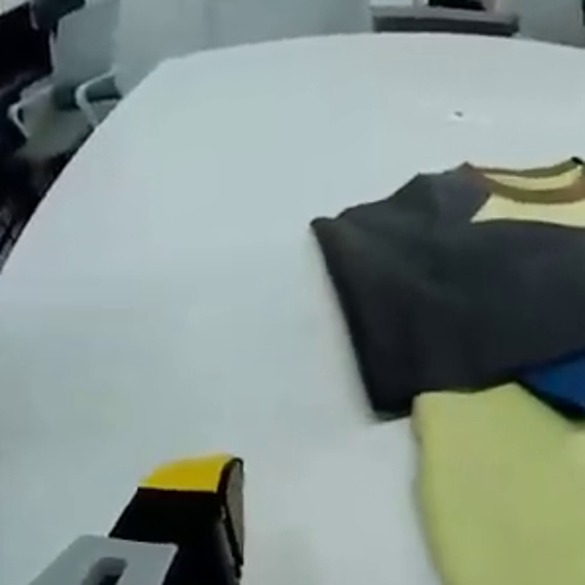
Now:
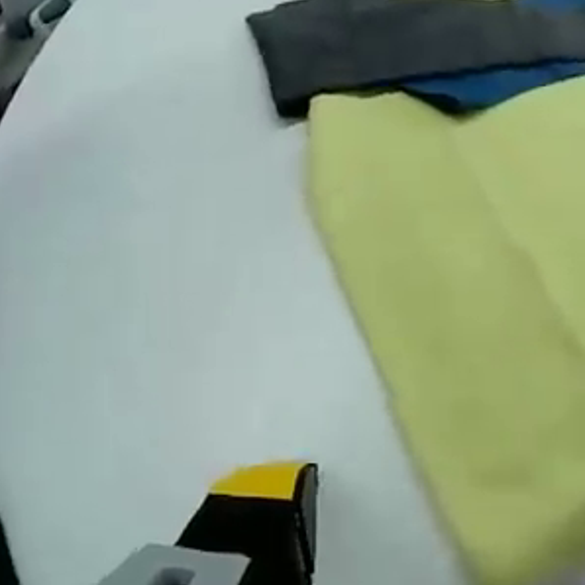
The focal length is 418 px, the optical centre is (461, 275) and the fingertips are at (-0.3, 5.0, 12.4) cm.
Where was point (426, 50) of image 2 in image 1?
[535, 323]
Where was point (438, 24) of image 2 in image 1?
[540, 277]
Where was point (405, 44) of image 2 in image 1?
[510, 312]
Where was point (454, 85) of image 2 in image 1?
[571, 374]
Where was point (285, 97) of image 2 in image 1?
[383, 392]
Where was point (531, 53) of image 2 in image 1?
out of view
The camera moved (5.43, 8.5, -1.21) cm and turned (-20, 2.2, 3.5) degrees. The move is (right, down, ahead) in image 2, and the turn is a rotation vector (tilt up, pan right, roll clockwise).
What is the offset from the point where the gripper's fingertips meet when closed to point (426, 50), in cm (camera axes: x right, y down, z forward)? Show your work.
In image 1: (535, 323)
Lens distortion: too large to triangulate
Depth ≈ 23.5 cm
Right of the camera ≈ -2.2 cm
Down from the camera ≈ -14.2 cm
Offset = (right, down, depth) - fingertips = (-2.2, -14.2, 23.5) - (-0.3, 5.0, 12.4) = (-1.9, -19.2, 11.1) cm
Would closing now pinch that exact spot? no
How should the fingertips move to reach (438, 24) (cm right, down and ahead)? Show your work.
In image 1: (540, 277)
Lens distortion: too large to triangulate
Depth ≈ 25.5 cm
Right of the camera ≈ -1.6 cm
Down from the camera ≈ -17.6 cm
Offset = (right, down, depth) - fingertips = (-1.6, -17.6, 25.5) - (-0.3, 5.0, 12.4) = (-1.3, -22.6, 13.1) cm
Would closing now pinch that exact spot? no
